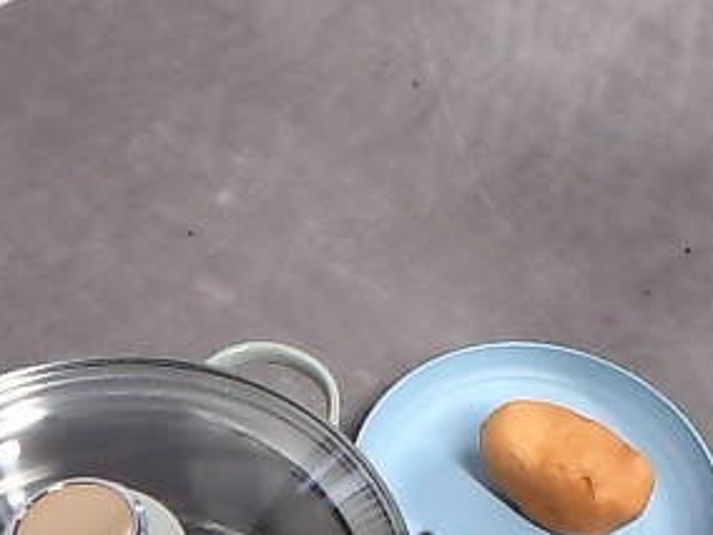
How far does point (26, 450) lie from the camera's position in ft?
1.625

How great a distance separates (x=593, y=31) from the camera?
0.943 meters

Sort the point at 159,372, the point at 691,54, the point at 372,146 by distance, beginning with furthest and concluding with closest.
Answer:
the point at 691,54 > the point at 372,146 > the point at 159,372

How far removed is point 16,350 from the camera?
2.260 ft

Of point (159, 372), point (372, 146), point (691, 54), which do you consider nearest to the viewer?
point (159, 372)

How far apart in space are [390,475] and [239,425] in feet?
0.490

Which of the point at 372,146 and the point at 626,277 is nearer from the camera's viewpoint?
the point at 626,277

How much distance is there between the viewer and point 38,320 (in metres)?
0.706

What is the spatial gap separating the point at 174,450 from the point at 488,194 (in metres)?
0.365

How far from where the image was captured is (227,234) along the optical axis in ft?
2.510

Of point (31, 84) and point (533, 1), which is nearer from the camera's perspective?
point (31, 84)

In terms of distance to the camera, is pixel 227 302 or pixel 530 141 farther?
pixel 530 141

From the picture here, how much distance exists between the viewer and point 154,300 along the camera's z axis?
2.364 ft

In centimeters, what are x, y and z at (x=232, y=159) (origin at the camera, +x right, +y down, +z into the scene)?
(-8.8, -7.6, 82.0)

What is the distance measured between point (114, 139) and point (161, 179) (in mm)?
56

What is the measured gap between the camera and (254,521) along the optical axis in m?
0.512

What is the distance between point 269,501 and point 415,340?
0.220m

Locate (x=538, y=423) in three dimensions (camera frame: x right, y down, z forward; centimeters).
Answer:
(9.5, 8.2, 59.0)

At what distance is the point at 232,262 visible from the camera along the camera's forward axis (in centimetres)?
74.6

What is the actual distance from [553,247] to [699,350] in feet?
0.397

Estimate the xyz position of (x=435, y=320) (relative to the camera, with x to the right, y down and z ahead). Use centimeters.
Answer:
(5.0, 3.3, 71.3)

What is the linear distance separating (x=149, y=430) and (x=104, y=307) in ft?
0.732

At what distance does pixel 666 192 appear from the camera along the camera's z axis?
0.803 m
